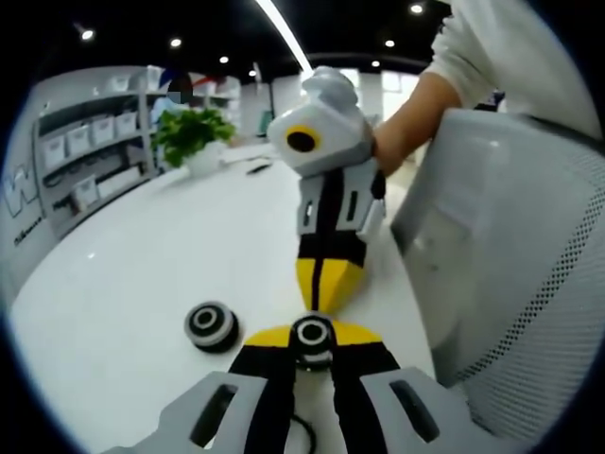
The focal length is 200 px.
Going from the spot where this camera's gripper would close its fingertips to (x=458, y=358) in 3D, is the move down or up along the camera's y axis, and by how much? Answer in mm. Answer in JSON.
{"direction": "down", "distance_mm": 40}

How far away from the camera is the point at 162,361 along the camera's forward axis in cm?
10.4

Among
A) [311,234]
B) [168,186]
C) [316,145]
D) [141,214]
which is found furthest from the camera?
[168,186]

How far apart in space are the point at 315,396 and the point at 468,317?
13.5cm

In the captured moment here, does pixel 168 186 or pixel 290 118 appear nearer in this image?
pixel 290 118

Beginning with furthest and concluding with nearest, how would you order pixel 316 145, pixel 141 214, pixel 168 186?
pixel 168 186, pixel 141 214, pixel 316 145

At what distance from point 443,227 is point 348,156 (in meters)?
0.139

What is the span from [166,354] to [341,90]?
249 mm

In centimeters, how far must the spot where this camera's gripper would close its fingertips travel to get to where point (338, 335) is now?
2.2

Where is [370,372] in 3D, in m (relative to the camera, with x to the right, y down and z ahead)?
(0.024, 0.053, 0.061)

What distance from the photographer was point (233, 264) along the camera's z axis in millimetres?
217

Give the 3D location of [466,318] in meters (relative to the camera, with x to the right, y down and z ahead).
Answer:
(0.133, 0.072, 0.118)

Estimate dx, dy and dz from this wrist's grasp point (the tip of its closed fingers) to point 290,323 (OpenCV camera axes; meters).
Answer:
(-0.017, 0.013, 0.033)

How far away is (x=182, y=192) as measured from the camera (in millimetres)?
538

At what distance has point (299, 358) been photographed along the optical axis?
0.107 meters

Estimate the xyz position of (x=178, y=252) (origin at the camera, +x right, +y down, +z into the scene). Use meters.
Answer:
(-0.186, 0.028, 0.245)

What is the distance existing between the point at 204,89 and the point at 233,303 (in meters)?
3.944

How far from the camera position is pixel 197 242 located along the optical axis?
0.263 meters

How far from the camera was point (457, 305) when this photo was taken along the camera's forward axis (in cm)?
13.4

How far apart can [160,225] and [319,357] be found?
39.5 cm

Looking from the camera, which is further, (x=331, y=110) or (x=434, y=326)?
(x=434, y=326)

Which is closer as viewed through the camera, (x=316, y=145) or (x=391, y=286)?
(x=316, y=145)

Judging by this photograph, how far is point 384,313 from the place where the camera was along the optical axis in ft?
0.485

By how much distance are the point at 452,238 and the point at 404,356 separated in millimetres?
133

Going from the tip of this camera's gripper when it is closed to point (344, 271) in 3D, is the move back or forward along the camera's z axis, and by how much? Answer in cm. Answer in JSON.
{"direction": "forward", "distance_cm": 2.3}

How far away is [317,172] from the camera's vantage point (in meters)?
0.183

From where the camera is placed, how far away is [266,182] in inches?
20.14
